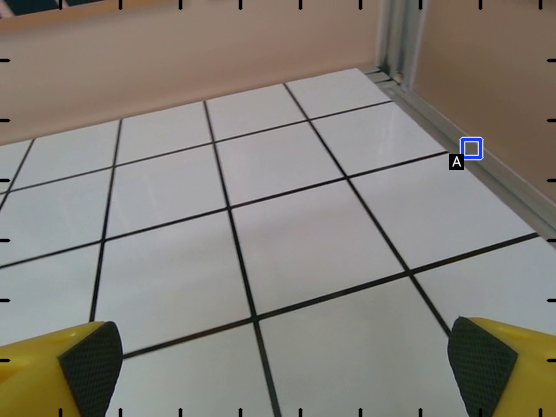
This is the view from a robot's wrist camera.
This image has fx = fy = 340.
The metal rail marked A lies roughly 0.280 m from the fingertips.
